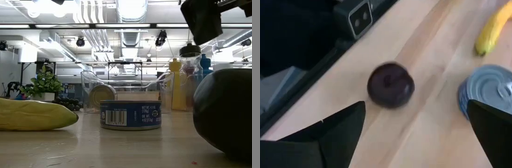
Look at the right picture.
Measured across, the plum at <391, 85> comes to 2.0 inches.
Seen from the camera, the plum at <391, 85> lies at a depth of 6.5 inches.
